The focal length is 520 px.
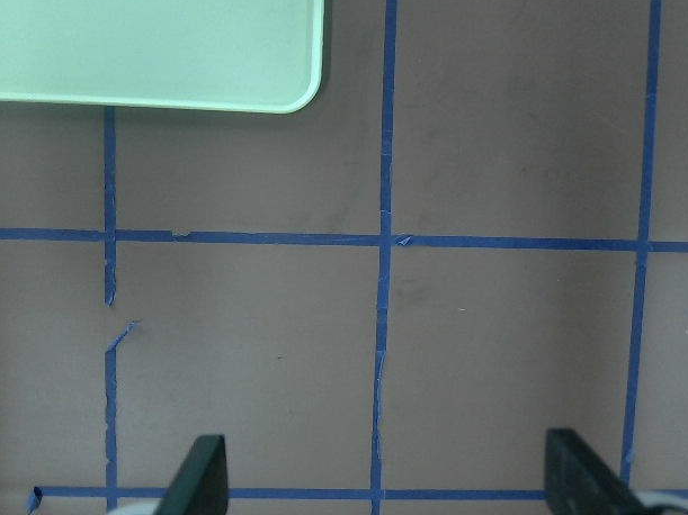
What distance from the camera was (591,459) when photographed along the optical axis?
0.413 feet

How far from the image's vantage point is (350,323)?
474 millimetres

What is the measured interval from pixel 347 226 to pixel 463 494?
0.903ft

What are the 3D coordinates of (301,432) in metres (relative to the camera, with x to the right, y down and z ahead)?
(-0.039, 0.161, 0.481)

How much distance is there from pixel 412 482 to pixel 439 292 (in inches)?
7.14

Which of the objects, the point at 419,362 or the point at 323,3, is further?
the point at 419,362

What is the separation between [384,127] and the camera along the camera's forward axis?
45.9cm

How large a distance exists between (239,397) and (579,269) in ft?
1.086

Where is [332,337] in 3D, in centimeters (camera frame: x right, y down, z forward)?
(-1.0, 7.3, 47.4)

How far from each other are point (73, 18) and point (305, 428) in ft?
1.347

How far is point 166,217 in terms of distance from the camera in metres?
0.458

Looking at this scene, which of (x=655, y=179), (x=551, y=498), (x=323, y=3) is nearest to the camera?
(x=551, y=498)

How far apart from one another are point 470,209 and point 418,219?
4.7cm

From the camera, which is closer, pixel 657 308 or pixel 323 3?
pixel 323 3

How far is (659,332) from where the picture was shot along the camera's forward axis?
48.6 centimetres

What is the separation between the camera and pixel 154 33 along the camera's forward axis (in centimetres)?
44.2

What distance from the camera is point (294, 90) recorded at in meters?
0.452

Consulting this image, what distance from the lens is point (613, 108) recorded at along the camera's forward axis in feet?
1.523

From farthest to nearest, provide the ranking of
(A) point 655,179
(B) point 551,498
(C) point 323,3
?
(A) point 655,179, (C) point 323,3, (B) point 551,498

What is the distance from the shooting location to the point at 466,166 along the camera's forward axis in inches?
18.30

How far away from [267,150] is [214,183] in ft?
0.180

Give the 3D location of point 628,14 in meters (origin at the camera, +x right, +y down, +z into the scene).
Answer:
(0.250, -0.214, 0.457)
